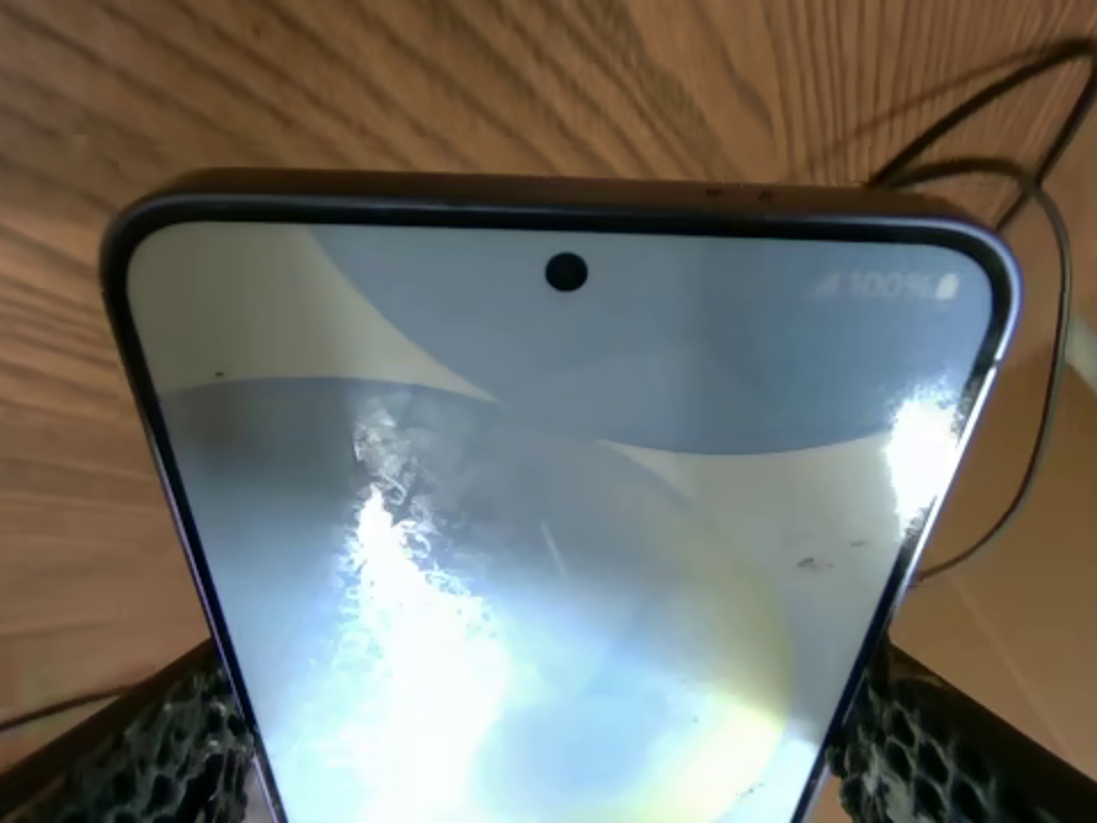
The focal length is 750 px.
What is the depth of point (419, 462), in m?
0.073
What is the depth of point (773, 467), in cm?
7.3
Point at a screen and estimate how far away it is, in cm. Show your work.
Pixel: (558, 458)
Opposite edges: (166, 493), (938, 513)
Span in pixels = sqrt((938 - 166)^2 + (513 - 493)^2) = 772 px
Physical span: about 7.7 cm
Depth = focal length * physical span / span in pixels = 750 * 7.7 / 772 = 7.5 cm
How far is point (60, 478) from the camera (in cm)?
18.7
